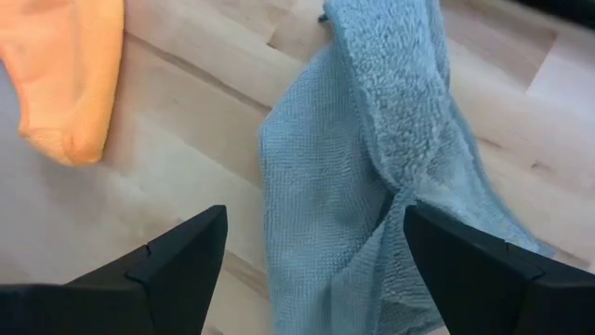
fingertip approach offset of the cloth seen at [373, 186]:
4cm.
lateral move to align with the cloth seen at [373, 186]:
3cm right.
